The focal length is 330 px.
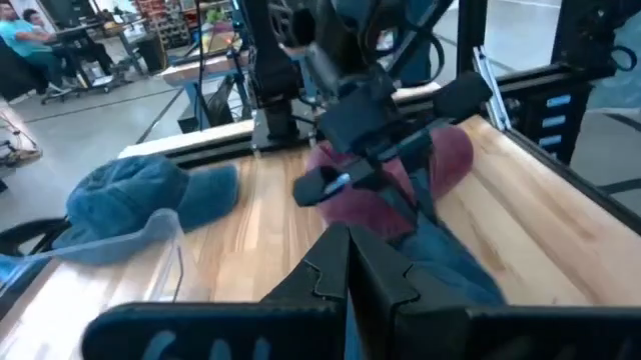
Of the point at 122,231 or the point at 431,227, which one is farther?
the point at 122,231

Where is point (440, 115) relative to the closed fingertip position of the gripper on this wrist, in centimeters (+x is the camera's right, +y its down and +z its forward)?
(8.6, -7.5, 15.6)

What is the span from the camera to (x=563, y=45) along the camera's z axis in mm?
650

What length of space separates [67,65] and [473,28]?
627.1 cm

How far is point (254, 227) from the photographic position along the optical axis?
0.45 m

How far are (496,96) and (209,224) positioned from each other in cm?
52.0

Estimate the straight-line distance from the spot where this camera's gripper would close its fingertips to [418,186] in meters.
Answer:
0.18

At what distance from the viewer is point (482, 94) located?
0.25 metres

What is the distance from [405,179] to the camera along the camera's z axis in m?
0.31

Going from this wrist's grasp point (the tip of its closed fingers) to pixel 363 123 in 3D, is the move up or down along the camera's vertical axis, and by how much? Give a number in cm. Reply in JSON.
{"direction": "up", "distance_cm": 7.0}

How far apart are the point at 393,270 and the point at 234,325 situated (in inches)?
1.81

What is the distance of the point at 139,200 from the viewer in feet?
1.45

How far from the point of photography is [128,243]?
43.6 cm

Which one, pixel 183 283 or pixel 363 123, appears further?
pixel 183 283

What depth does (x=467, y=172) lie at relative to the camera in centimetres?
46.2

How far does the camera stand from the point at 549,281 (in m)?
0.30

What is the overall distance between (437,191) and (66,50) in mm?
6343

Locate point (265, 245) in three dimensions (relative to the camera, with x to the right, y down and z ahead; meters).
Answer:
(-0.074, 0.081, 0.420)

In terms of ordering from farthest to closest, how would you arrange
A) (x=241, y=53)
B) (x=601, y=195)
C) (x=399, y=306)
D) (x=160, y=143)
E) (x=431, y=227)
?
(x=241, y=53) → (x=160, y=143) → (x=601, y=195) → (x=431, y=227) → (x=399, y=306)

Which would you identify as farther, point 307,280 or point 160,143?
point 160,143

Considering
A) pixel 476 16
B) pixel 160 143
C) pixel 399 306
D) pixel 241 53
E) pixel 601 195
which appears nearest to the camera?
pixel 399 306

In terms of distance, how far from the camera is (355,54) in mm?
274

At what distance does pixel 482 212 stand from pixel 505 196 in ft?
0.15

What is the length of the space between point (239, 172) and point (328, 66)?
0.35m

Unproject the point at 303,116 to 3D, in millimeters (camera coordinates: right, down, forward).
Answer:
(-37, -131, 641)

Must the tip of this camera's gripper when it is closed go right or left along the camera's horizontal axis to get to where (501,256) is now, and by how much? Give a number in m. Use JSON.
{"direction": "right", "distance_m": 0.177}

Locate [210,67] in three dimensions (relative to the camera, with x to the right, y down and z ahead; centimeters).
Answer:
(-54.0, -55.9, 156.0)
